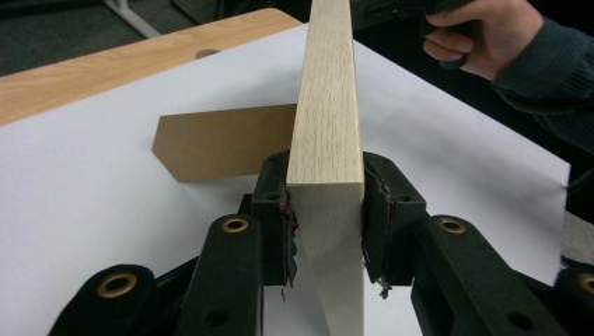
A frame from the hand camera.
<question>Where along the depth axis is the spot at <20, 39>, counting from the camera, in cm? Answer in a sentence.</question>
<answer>The distance from the camera to the spot at <20, 39> is 126.4 centimeters.</answer>
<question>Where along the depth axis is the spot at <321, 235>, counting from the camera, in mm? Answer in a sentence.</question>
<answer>The camera sees the spot at <321, 235> at a depth of 93 millimeters.</answer>
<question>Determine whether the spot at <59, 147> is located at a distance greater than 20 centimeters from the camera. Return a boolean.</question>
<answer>True</answer>
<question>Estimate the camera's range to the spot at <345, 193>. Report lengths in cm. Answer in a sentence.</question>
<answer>The camera is separated from the spot at <345, 193> by 8.2 centimeters.</answer>
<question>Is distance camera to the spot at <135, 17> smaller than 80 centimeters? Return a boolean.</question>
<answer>False</answer>
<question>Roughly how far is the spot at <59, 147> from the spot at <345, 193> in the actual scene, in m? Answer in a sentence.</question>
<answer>A straight line from the spot at <59, 147> to the spot at <345, 193> would be 0.300 meters long.</answer>
